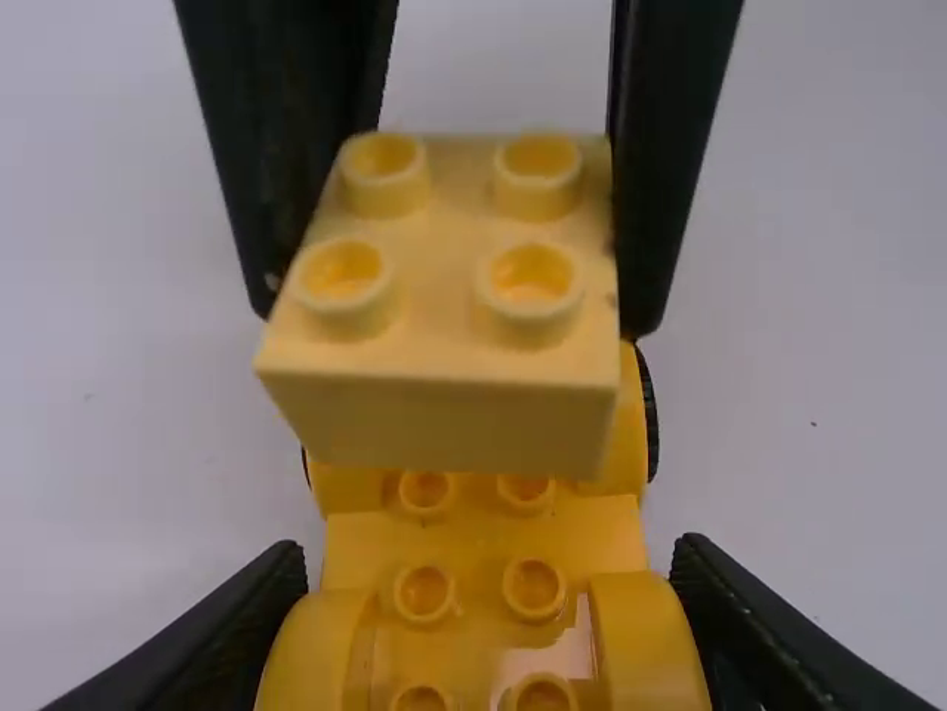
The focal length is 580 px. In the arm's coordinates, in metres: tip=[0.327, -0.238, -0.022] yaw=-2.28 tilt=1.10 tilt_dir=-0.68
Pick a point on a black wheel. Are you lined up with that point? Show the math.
Black wheel: at (656, 451)
Where the gripper would land if lowered vertically: (489, 570)
Gap right in the image ≈ 0.029 m
Gap up in the image ≈ 0.017 m
Image right, in the arm's axes = (cos(yaw), sin(yaw)) = (cos(-2.28), sin(-2.28)) = (-0.651, -0.759)
Image up, in the arm's axes = (-sin(yaw), cos(yaw)) = (0.759, -0.651)
Move = gap right * image right + gap up * image up = 0.029 * (-0.651, -0.759) + 0.017 * (0.759, -0.651) = (-0.006, -0.033) m
Target = tip + move = (0.327, -0.238) + (-0.006, -0.033) = (0.321, -0.271) m
Length of the move = sqrt((-0.006)^2 + (-0.033)^2) = 0.034 m
Lined up (within 0.02 m)? 0.034 >= 0.02, so no
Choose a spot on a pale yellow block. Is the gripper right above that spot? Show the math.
Pale yellow block: at (429, 385)
Where the gripper would land if lowered vertically: (489, 570)
Gap right in the image ≈ -0.001 m
Gap up in the image ≈ -0.002 m
Image right, in the arm's axes = (cos(yaw), sin(yaw)) = (cos(-2.28), sin(-2.28)) = (-0.651, -0.759)
Image up, in the arm's axes = (-sin(yaw), cos(yaw)) = (0.759, -0.651)
Move = gap right * image right + gap up * image up = -0.001 * (-0.651, -0.759) + (-0.002) * (0.759, -0.651) = (-0.001, 0.002) m
Target = tip + move = (0.327, -0.238) + (-0.001, 0.002) = (0.326, -0.236) m
Length of the move = sqrt((-0.001)^2 + 0.002^2) = 0.002 m
Lined up (within 0.02 m)? 0.002 < 0.02, so yes
